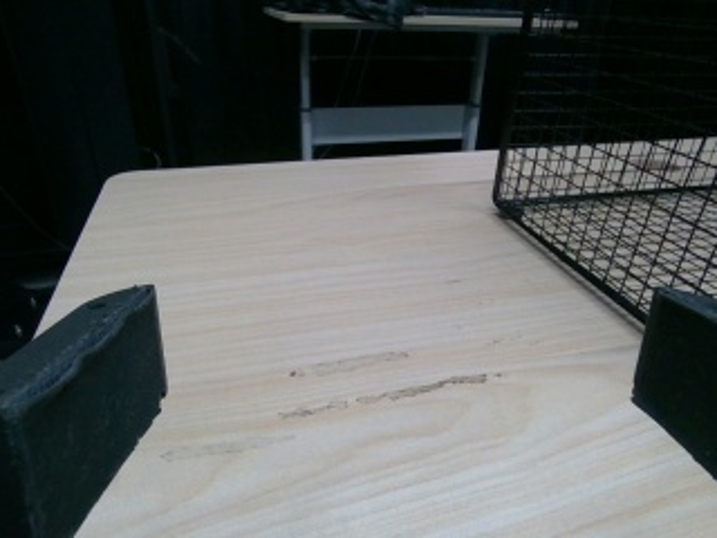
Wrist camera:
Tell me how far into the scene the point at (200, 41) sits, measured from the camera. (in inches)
65.8 in
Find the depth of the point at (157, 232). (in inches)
14.7 in
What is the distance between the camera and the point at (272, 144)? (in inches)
75.4 in
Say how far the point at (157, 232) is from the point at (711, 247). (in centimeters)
41.2 cm
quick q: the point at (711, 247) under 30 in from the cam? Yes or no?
yes
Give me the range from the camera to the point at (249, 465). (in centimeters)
18.3 cm
